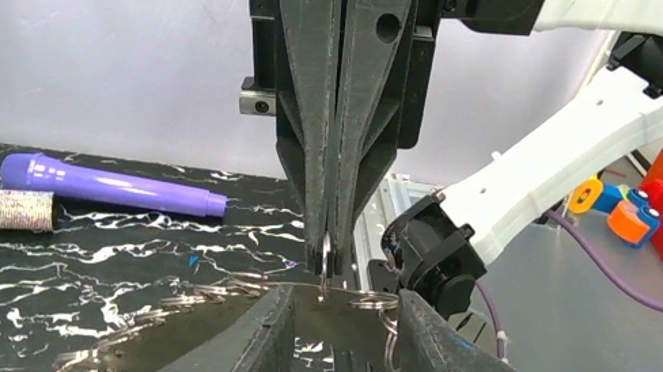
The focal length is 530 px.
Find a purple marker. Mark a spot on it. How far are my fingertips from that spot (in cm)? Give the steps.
Where the fingertips would meet: pixel (344, 300), depth ~ 14.9 cm
Purple marker: pixel (42, 173), depth ~ 55.3 cm
Ahead = object depth - fingertip depth = 55.3 - 14.9 = 40.4 cm
Right of the fingertips ~ -32.1 cm
Down from the fingertips ~ -8.3 cm
Total distance = sqrt(ahead**2 + right**2 + down**2) = sqrt(40.4**2 + (-32.1)**2 + (-8.3)**2) = 52.3 cm
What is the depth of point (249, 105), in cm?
22.9
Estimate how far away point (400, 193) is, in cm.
75.0
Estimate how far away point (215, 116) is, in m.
0.673
